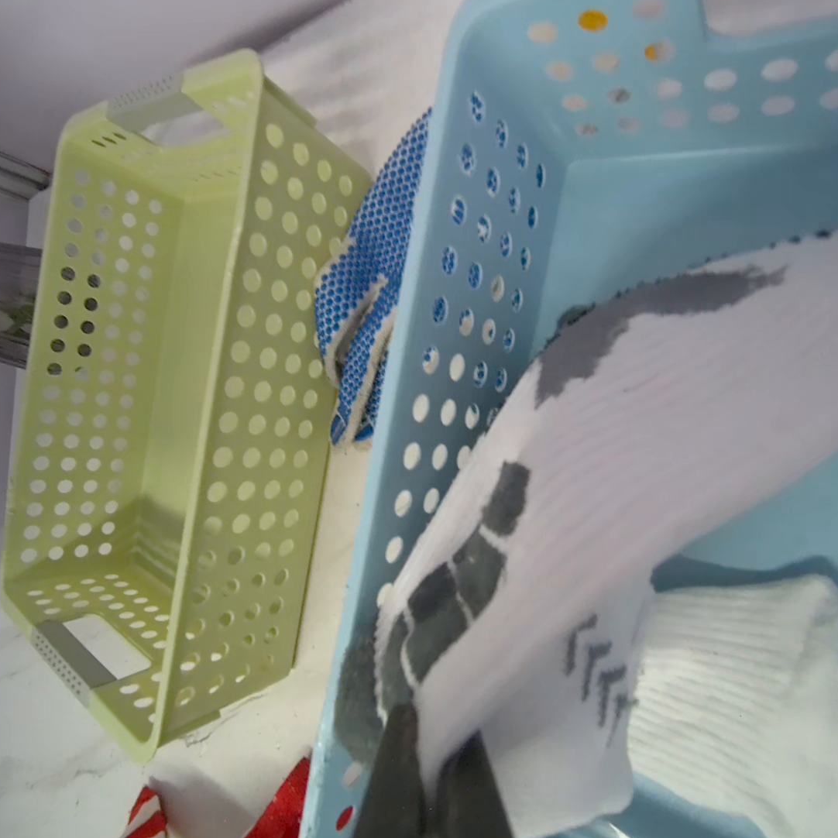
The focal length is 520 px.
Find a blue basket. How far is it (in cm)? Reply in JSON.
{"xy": [638, 146], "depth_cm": 19.3}
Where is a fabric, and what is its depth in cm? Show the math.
Position in the image: (772, 718)
Edge pixels: (718, 810), (833, 584)
Apparent size = sqrt((833 - 718)**2 + (810 - 584)**2) = 254 px
Actual size ~ 7.6 cm
Depth = focal length * actual size / apparent size = 520 * 7.6 / 254 = 15.6 cm
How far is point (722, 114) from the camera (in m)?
0.17
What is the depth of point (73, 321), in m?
0.35
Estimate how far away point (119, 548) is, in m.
0.40
